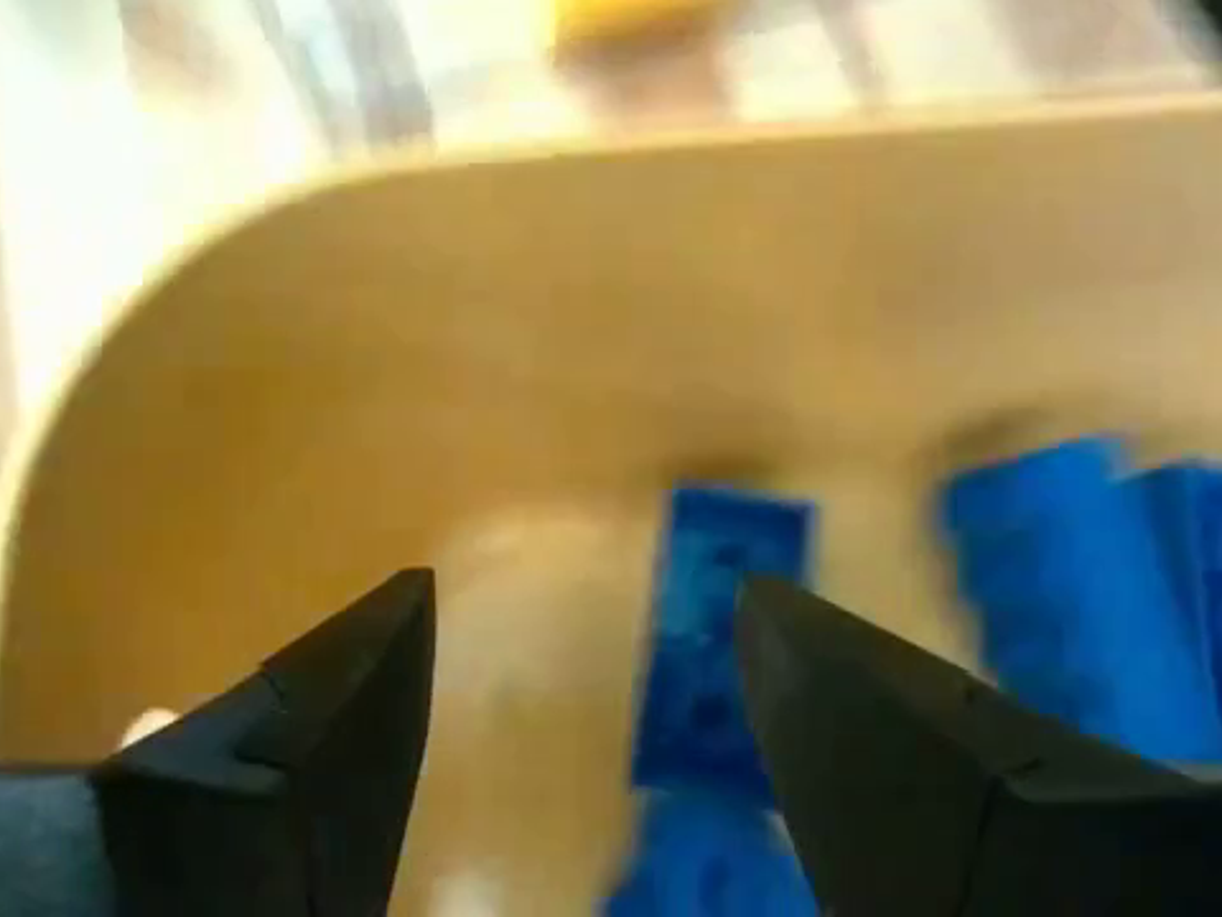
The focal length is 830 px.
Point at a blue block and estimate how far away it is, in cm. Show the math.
Position in the image: (739, 533)
Edges: (700, 787), (741, 492)
Apparent size = sqrt((741 - 700)**2 + (787 - 492)**2) = 298 px
Real size ~ 6.1 cm
Depth = focal length * real size / apparent size = 830 * 6.1 / 298 = 17.0 cm
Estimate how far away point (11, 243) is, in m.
0.242
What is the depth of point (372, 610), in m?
0.090
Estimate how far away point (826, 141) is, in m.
0.109
